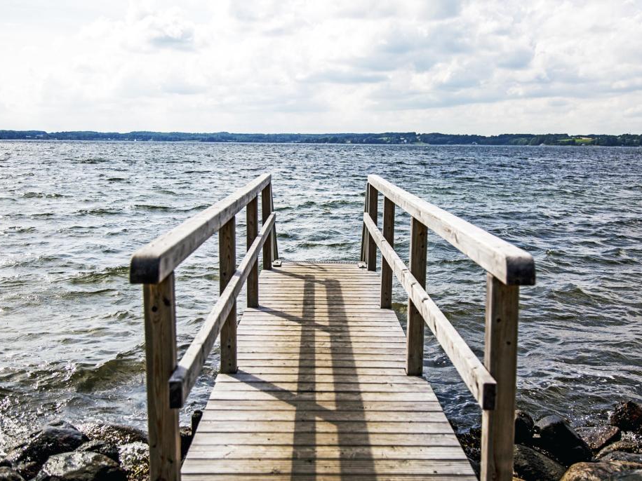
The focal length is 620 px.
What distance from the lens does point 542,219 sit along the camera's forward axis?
69.2 feet

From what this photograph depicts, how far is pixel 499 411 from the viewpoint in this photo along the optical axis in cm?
245

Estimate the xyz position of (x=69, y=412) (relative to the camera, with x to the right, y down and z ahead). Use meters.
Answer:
(-2.38, 1.63, 5.83)

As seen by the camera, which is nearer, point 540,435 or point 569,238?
point 540,435

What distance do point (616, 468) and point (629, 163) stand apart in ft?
265

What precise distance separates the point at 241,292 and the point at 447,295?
3.61 meters

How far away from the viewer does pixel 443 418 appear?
3735 mm

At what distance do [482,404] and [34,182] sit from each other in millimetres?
36857

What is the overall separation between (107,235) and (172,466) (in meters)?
15.1

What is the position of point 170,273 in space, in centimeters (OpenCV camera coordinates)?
(-58, 13, 236)

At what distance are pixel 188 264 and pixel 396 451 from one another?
975cm

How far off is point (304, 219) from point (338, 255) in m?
6.35

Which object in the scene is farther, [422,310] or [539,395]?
[539,395]

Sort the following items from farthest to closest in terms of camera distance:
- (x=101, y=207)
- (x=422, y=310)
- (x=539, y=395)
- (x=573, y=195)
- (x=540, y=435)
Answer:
(x=573, y=195), (x=101, y=207), (x=539, y=395), (x=540, y=435), (x=422, y=310)

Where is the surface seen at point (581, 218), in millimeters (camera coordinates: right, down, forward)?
(9014, -765, 21333)

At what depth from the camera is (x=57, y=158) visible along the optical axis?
71421 mm

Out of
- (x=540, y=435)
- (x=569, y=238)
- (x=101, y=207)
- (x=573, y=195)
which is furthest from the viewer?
(x=573, y=195)

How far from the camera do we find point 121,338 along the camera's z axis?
26.2ft

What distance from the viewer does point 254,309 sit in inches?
242

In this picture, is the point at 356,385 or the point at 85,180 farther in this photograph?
the point at 85,180

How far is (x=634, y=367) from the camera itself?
23.8 feet

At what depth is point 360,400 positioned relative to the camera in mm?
3973

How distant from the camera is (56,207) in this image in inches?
916
